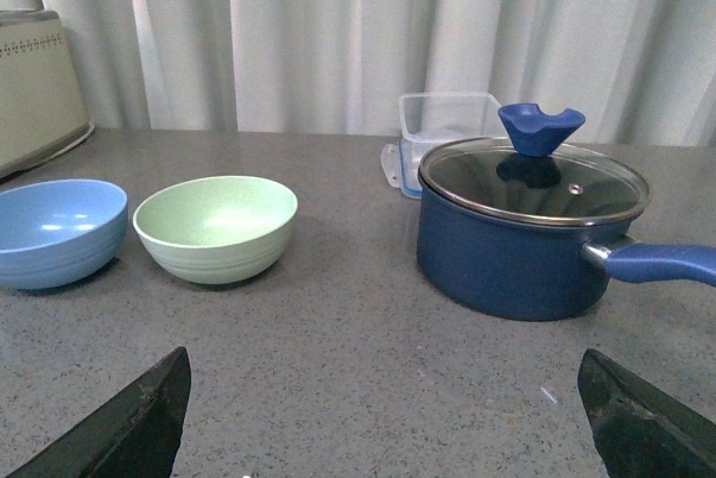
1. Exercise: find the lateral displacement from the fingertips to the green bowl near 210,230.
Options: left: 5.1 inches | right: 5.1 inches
left: 5.1 inches
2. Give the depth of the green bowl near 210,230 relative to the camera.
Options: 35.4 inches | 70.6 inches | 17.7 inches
17.7 inches
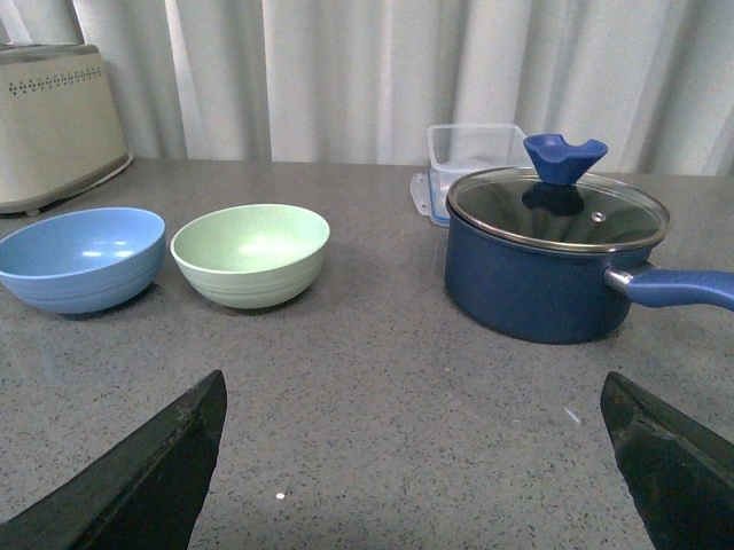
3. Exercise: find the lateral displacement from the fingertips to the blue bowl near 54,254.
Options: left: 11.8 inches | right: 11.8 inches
left: 11.8 inches
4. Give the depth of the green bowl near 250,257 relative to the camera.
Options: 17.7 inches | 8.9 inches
17.7 inches
